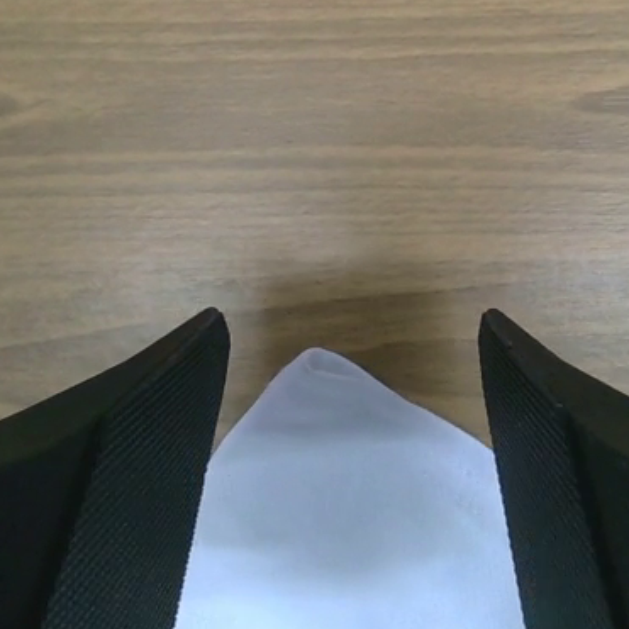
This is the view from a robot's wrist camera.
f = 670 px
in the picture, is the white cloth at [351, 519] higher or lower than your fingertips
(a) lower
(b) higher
a

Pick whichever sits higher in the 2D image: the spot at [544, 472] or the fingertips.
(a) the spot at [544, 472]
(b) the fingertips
b

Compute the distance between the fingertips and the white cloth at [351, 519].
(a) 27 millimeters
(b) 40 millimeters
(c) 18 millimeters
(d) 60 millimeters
d

